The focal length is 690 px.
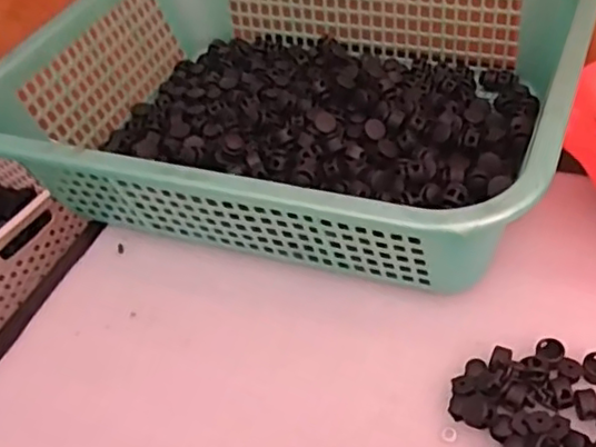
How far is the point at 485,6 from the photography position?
548mm

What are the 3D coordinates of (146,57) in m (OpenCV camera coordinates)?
(-0.127, -0.144, 0.630)

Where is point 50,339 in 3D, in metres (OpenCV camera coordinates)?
(-0.156, 0.076, 0.472)

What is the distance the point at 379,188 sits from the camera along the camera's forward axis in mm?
461

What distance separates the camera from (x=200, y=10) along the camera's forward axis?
655 millimetres

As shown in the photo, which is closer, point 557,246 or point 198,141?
point 557,246

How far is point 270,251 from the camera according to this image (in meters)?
0.464

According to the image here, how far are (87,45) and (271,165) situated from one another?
184mm

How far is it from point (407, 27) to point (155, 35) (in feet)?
0.732

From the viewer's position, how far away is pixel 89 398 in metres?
0.437

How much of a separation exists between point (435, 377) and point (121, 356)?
0.650 ft

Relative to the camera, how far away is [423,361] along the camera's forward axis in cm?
39.6

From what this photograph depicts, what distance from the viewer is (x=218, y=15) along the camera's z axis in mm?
660

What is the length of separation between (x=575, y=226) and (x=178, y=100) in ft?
1.145

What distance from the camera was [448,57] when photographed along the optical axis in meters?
0.585

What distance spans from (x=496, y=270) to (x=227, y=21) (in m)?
0.375

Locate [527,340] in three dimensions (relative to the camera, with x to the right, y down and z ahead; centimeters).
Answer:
(13.6, 6.9, 38.6)

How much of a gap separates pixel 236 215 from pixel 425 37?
26.3 centimetres

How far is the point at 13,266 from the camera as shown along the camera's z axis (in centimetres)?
76.2
